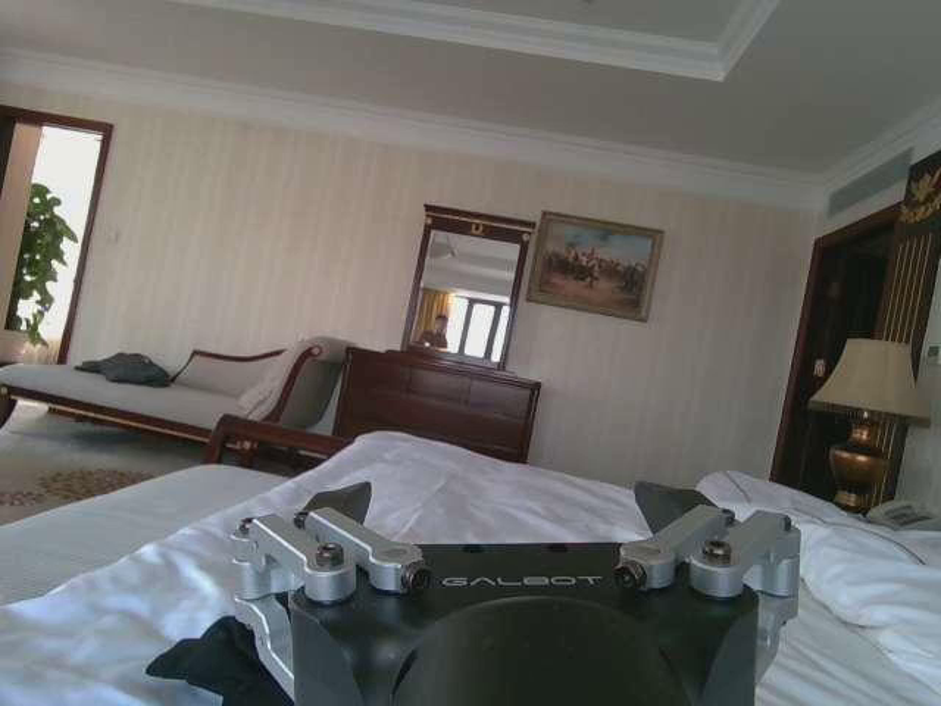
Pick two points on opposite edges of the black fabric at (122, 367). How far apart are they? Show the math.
Real span ≈ 52.4 cm
Opposite edges: (83, 363), (166, 372)
Apparent span = √((166 - 83)² + (372 - 363)²) = 83 px
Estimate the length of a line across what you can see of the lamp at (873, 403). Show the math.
Real span ≈ 58.3 cm
Opposite edges: (832, 470), (909, 347)
Apparent span = √((909 - 832)² + (470 - 347)²) = 145 px
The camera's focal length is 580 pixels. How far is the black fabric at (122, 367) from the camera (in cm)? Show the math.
Depth = focal length × real span / apparent span = 580 × 52.4 / 83 = 366.2 cm
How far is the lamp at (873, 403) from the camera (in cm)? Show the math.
Depth = focal length × real span / apparent span = 580 × 58.3 / 145 = 233.2 cm
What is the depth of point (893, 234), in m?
2.874
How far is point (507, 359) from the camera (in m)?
3.755
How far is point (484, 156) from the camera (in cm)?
380.0
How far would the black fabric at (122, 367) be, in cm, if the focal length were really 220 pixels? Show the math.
Depth = focal length × real span / apparent span = 220 × 52.4 / 83 = 138.9 cm
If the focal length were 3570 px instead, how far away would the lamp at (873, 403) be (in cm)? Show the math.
Depth = focal length × real span / apparent span = 3570 × 58.3 / 145 = 1435.4 cm
